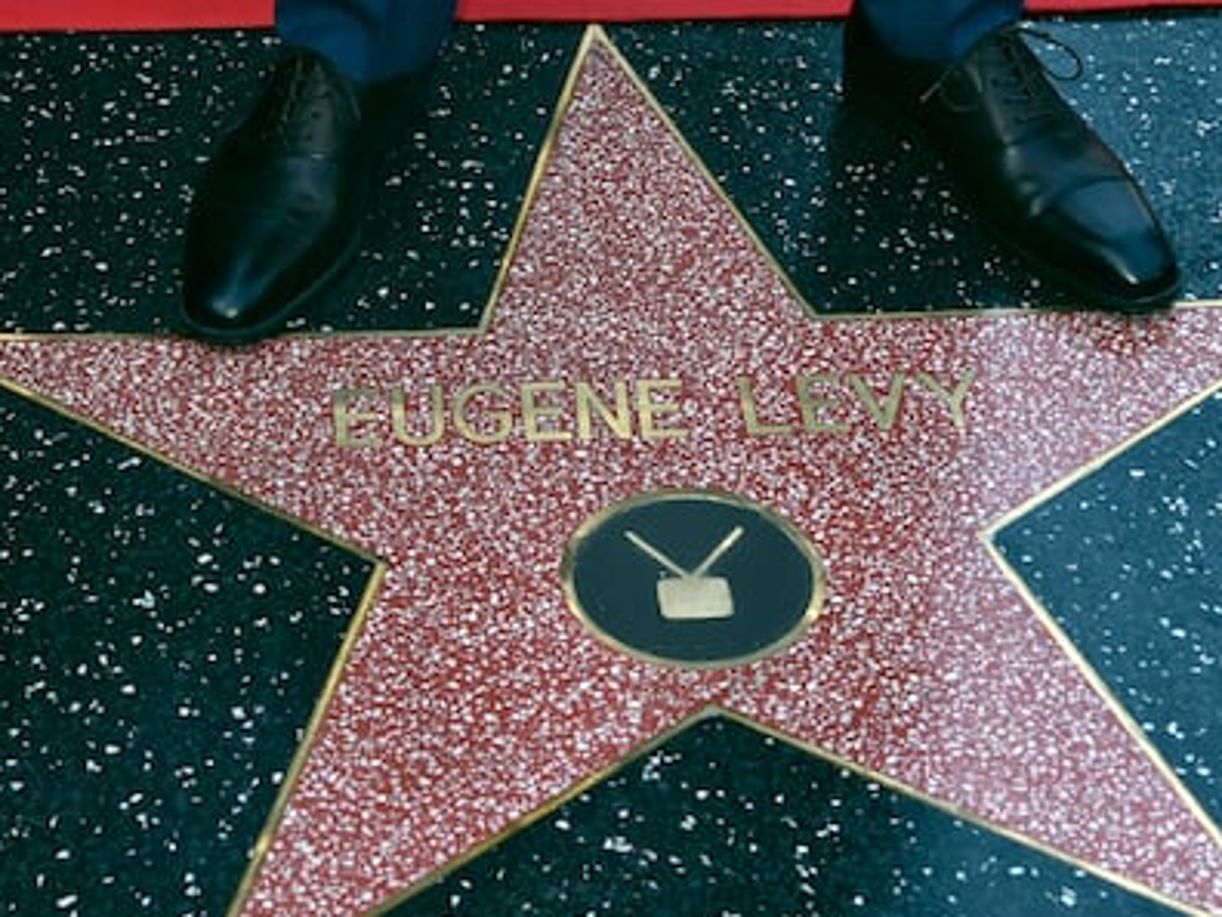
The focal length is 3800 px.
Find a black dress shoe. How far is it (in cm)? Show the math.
Location: (1022, 162)
Opposite edges: (853, 13), (1174, 294)
Size in pixels = √((1174 - 853)² + (294 - 13)²) = 427 px
Actual size ≈ 27.6 cm
Distance from the camera = focal length · actual size / size in pixels = 3800 · 27.6 / 427 = 245.6 cm
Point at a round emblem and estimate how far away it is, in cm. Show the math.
Location: (692, 578)
Opposite edges: (566, 566), (822, 591)
Size in pixels = √((822 - 566)² + (591 - 566)²) = 257 px
Actual size ≈ 15.3 cm
Distance from the camera = focal length · actual size / size in pixels = 3800 · 15.3 / 257 = 226.2 cm
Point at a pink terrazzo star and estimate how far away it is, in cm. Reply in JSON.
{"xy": [649, 415], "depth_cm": 236.3}
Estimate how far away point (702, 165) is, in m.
2.54
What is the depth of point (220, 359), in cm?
238.5
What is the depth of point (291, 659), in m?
2.20
